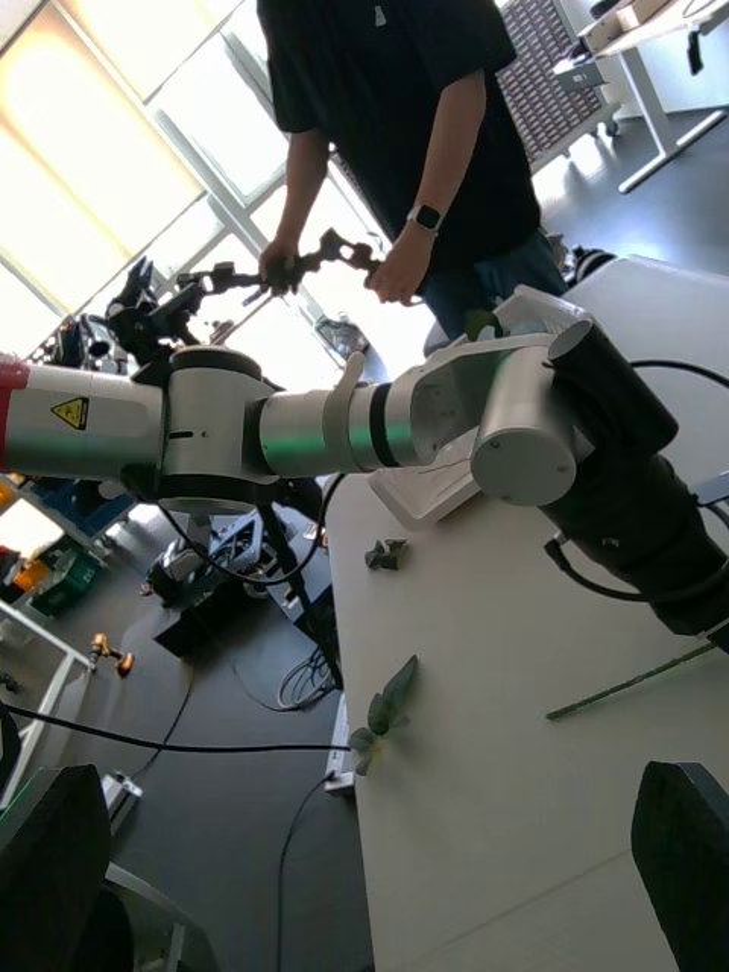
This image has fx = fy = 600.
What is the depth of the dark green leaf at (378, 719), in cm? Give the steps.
Real span: about 4.3 cm
Edge pixels: (378, 694), (378, 734)
Span in the image = 734 - 694 = 40 px
Depth = focal length * real span / span in the image = 600 * 4.3 / 40 = 64.5 cm
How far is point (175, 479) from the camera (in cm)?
46.4
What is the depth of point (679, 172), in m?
2.897
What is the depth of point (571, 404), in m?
0.373
